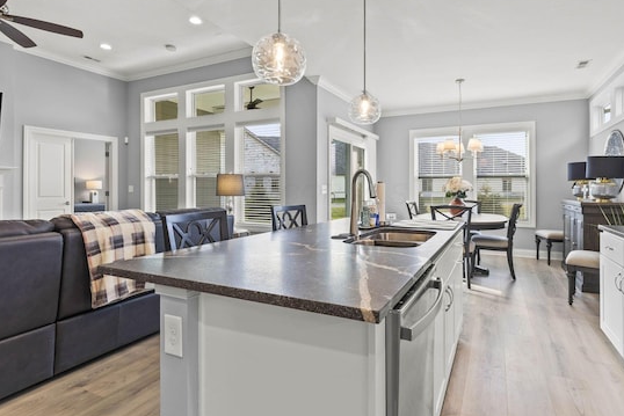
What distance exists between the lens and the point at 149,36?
4.68 meters

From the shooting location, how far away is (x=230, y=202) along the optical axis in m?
5.55

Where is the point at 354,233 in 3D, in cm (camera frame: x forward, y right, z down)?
(202, 25, 14)

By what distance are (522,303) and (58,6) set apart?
5888 millimetres

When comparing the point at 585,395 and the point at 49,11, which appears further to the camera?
the point at 49,11

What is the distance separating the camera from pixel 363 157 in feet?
21.4

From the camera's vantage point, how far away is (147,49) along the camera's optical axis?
16.9ft

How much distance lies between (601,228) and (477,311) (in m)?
1.29

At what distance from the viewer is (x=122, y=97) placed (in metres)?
6.53

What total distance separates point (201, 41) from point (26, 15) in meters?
1.90

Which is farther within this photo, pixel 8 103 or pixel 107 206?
pixel 107 206

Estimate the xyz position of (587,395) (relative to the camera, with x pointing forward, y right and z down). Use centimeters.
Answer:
(198, 159, 108)

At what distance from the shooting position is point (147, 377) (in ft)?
7.46

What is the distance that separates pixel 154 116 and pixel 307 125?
3.27m

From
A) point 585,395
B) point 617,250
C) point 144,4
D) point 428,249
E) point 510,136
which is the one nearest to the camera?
point 428,249

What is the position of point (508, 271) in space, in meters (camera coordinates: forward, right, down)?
(4.78, 2.74, 0.88)

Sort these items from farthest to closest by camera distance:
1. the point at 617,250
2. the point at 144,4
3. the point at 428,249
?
the point at 144,4 → the point at 617,250 → the point at 428,249

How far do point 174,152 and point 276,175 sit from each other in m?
2.16

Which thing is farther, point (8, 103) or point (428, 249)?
point (8, 103)

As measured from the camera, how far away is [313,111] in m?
4.78

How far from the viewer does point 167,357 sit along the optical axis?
127 cm

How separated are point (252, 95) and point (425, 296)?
4.89 meters

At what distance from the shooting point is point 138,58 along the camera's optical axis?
5.56 meters
